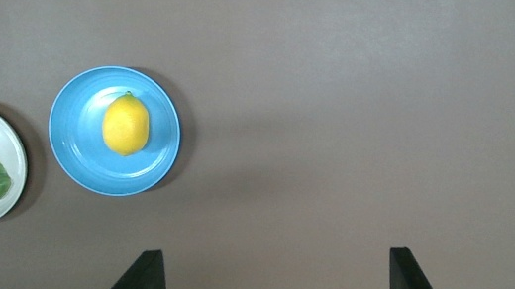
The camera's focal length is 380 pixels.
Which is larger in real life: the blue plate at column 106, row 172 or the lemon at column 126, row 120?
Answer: the blue plate
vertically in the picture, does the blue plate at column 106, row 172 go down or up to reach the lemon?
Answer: up
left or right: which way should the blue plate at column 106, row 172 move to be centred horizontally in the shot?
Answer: right
